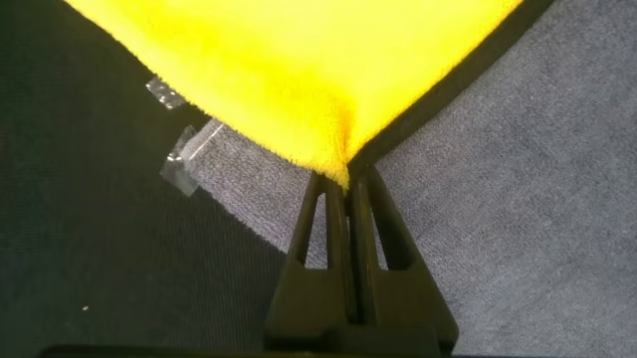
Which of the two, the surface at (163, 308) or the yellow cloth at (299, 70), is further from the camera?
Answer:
the surface at (163, 308)
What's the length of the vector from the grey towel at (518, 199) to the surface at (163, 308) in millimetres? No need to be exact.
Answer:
181 millimetres
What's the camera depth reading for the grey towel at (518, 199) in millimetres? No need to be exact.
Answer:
149 millimetres
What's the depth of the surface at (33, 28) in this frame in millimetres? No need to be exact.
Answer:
128 millimetres
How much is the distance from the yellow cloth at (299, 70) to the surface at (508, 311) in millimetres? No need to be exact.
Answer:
161 millimetres
